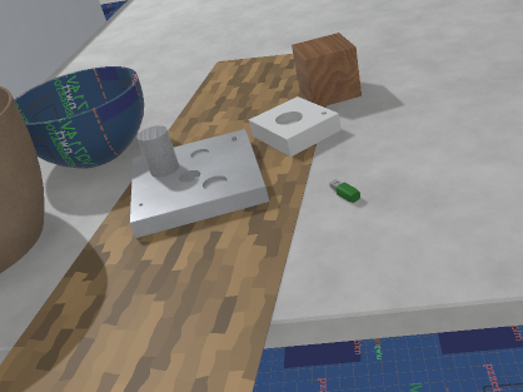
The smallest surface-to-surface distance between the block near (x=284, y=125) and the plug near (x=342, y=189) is 3.3 in.
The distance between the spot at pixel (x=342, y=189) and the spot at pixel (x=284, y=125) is 5.3 in.
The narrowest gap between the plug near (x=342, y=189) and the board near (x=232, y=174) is 2.4 in.
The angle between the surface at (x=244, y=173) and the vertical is 90 degrees.
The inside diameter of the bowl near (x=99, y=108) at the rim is 5.6 in.
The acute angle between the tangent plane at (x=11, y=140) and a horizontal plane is 88 degrees.
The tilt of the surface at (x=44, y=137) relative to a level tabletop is 86 degrees.
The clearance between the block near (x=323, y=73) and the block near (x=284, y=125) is 0.6 in.
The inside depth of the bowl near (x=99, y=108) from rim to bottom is 3.0 in.
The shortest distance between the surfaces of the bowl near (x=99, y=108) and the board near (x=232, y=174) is 1.1 in.
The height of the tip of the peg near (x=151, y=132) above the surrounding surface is 1.7 in.
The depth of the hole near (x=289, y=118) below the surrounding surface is 0.4 in.
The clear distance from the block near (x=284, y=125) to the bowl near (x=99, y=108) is 5.0 in.
